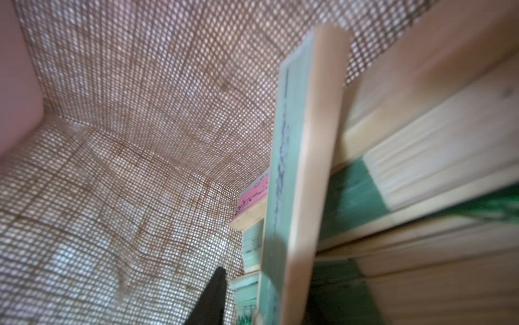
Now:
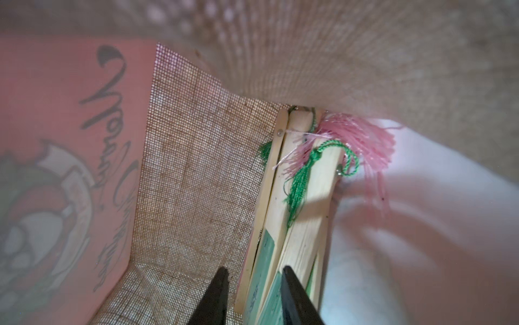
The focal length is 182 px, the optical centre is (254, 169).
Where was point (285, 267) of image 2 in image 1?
moved
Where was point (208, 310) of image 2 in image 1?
on the gripper
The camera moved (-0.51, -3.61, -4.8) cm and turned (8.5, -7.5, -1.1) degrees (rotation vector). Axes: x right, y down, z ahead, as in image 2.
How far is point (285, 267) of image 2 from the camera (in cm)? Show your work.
Match in image 1: it moved, so can't triangulate
Estimated depth ≈ 9.0 cm
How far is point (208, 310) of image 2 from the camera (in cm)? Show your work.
Match in image 1: it moves with the camera, so can't triangulate
Estimated depth ≈ 6.5 cm
